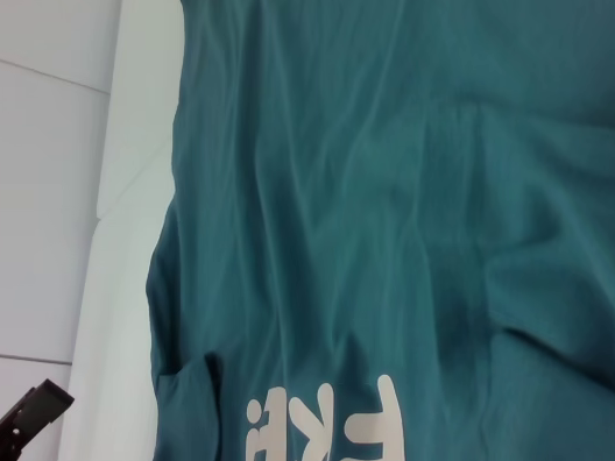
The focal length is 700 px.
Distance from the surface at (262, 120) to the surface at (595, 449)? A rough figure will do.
14 in
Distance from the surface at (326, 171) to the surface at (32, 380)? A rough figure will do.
24 in
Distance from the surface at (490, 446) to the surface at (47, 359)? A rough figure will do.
30 in
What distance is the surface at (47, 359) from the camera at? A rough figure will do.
35 in
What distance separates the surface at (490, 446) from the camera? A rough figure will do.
9 in
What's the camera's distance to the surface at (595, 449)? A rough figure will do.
8 in
